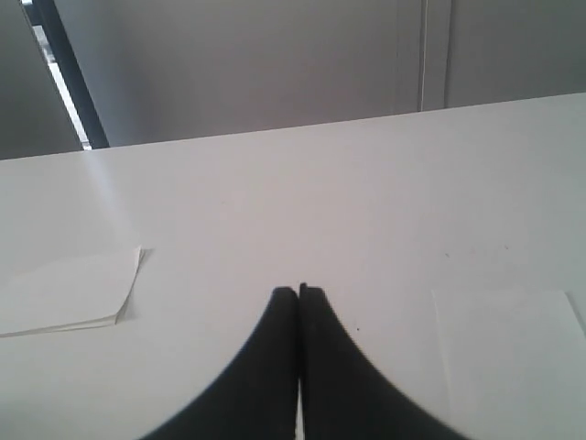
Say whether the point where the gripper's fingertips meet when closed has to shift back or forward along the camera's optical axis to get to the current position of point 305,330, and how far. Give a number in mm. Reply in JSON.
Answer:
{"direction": "back", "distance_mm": 27}

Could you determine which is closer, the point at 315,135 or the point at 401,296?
the point at 401,296

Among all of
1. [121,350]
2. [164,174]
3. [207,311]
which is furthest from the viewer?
[164,174]

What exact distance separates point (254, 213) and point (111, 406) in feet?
0.848

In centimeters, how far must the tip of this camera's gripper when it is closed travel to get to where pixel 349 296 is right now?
29.3

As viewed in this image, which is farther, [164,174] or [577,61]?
[577,61]

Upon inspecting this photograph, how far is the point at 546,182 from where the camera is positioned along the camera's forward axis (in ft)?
1.711

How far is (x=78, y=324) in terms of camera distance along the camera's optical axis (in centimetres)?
41.1

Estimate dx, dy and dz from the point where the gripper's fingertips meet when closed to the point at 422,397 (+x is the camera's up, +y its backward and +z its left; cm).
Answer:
(-10.5, -19.6, -8.9)

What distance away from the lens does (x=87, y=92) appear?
1022 millimetres

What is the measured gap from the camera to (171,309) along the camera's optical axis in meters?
0.417

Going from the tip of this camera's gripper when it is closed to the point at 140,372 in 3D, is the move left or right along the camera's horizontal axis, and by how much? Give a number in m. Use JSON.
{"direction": "left", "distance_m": 0.122}

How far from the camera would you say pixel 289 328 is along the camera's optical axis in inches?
3.66

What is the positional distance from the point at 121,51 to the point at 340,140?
1.867 feet

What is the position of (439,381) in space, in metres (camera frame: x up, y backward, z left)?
(-0.130, -0.324, -0.106)

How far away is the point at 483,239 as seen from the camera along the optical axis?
448 millimetres

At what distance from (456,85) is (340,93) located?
244 mm

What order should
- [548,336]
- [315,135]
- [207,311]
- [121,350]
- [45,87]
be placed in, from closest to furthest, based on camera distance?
[548,336] → [121,350] → [207,311] → [315,135] → [45,87]

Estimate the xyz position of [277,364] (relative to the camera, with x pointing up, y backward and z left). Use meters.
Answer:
(-0.029, -0.080, 0.002)

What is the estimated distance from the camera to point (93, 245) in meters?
0.520

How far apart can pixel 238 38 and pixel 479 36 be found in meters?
0.482

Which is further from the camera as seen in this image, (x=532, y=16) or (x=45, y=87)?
(x=45, y=87)

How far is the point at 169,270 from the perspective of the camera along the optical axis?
46.4 centimetres

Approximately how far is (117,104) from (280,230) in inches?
28.03

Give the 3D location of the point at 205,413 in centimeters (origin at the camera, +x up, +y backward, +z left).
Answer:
(-3.1, -6.5, 1.2)

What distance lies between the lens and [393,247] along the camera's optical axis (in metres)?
0.454

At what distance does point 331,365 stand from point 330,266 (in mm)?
365
